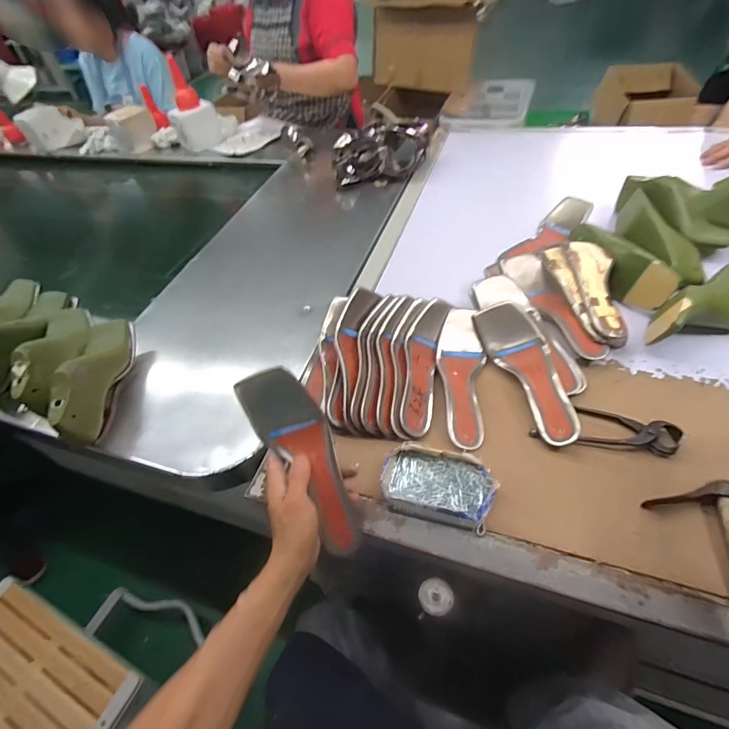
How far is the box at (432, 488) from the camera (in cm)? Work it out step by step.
Edges: (381, 470), (493, 500)
True span ≈ 14.0 cm
Span in the image = √((493 - 381)² + (500 - 470)²) = 116 px
Focal length ≈ 400 px
Distance = focal length × true span / span in the image = 400 × 14.0 / 116 = 48.3 cm
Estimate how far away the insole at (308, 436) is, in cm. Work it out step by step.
Edges: (252, 374), (357, 549)
True span ≈ 23.6 cm
Span in the image = √((357 - 252)² + (549 - 374)²) = 204 px
Distance = focal length × true span / span in the image = 400 × 23.6 / 204 = 46.3 cm
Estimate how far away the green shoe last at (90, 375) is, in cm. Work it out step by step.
Edges: (122, 319), (69, 442)
True span ≈ 21.5 cm
Span in the image = √((122 - 69)² + (442 - 319)²) = 134 px
Distance = focal length × true span / span in the image = 400 × 21.5 / 134 = 64.2 cm
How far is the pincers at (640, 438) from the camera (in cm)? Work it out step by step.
Edges: (576, 412), (682, 430)
True span ≈ 13.8 cm
Span in the image = √((682 - 576)² + (430 - 412)²) = 108 px
Distance = focal length × true span / span in the image = 400 × 13.8 / 108 = 51.1 cm
